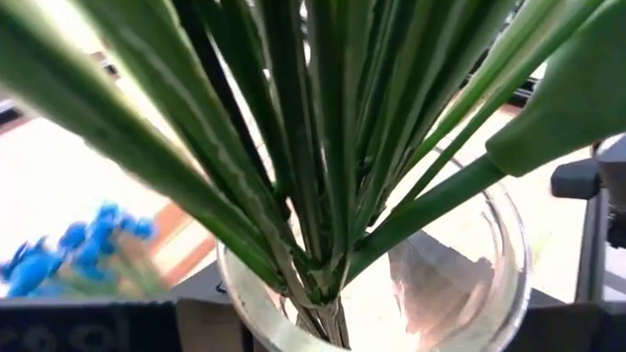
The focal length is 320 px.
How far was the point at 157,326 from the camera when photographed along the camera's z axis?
0.035 meters

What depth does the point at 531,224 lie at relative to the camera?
14.03 inches

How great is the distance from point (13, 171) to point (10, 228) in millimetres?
104

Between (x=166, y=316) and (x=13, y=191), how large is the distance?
0.490 m

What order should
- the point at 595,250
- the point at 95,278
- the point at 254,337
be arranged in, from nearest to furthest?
1. the point at 254,337
2. the point at 95,278
3. the point at 595,250

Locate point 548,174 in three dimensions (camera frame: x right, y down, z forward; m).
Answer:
(0.307, -0.003, 0.414)

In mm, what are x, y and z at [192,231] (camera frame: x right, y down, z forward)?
(-130, 60, 347)

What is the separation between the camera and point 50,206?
36.8cm

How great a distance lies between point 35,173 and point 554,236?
2.051 ft

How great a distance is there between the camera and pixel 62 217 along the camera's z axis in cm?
35.8

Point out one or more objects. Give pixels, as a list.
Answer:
- clear glass vase (392, 294)

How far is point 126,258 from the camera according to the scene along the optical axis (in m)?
0.323

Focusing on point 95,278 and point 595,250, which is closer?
point 95,278

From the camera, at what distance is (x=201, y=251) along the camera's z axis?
330 millimetres

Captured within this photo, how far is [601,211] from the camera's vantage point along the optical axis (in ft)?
1.208

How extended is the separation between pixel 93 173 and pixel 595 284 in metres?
0.575

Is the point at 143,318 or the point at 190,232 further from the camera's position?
the point at 190,232

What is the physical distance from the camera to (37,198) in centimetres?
37.7
